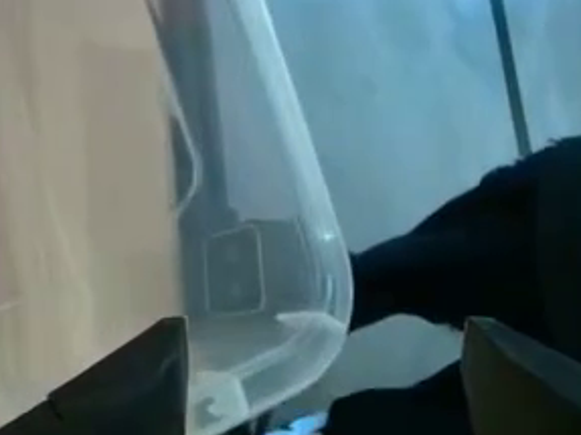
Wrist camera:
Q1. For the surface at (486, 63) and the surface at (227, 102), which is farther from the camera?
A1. the surface at (486, 63)

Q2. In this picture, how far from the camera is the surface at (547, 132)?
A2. 1935 mm

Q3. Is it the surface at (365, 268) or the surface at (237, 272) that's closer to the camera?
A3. the surface at (237, 272)

